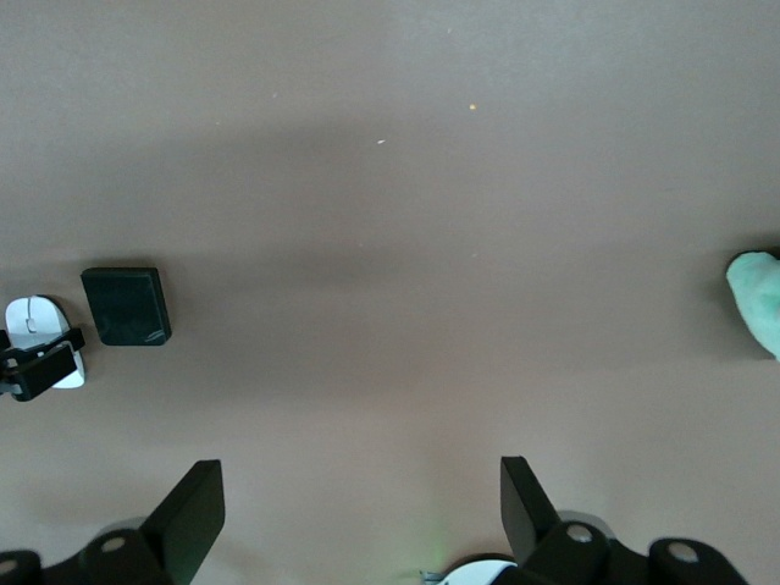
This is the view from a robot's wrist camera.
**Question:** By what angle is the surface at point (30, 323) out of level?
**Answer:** about 10°

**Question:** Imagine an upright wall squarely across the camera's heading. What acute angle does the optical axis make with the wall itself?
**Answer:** about 25°

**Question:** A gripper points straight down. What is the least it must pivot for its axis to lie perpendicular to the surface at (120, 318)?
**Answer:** about 3°

